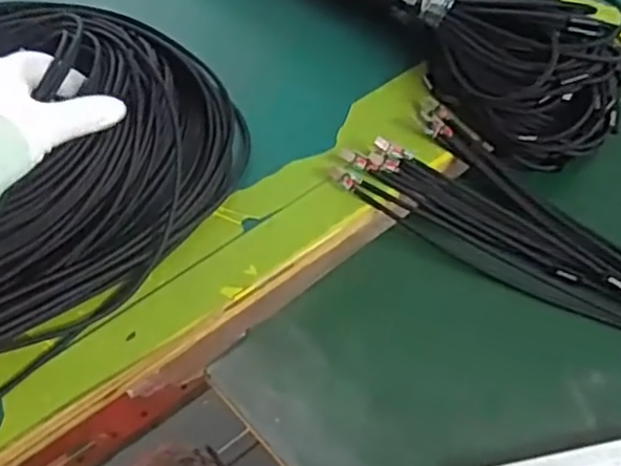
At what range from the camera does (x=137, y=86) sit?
0.461 meters

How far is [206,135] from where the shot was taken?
50.9 cm

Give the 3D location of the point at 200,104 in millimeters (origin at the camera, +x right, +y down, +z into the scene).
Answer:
(-85, -97, 517)

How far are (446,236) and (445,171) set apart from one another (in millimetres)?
60

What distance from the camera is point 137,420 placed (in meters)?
0.755

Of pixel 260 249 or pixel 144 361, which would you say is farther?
pixel 260 249

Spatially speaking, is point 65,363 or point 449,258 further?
point 449,258

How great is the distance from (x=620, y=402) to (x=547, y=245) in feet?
0.368

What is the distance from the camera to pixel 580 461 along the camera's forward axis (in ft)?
1.380

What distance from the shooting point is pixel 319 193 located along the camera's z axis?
507 mm

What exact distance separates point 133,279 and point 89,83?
0.135m

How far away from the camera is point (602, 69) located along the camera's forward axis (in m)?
0.534

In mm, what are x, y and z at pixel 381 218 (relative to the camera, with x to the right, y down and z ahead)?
(47, -10, 514)

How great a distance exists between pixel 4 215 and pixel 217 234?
0.144m

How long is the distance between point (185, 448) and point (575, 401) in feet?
1.136

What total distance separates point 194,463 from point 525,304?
0.332 meters

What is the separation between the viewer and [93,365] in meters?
0.417

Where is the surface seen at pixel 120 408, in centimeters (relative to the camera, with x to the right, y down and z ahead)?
(-21.5, 19.7, 74.8)

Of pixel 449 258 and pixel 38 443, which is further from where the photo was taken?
pixel 449 258

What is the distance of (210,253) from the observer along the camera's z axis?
47.1 cm

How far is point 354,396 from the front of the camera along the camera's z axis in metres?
0.437
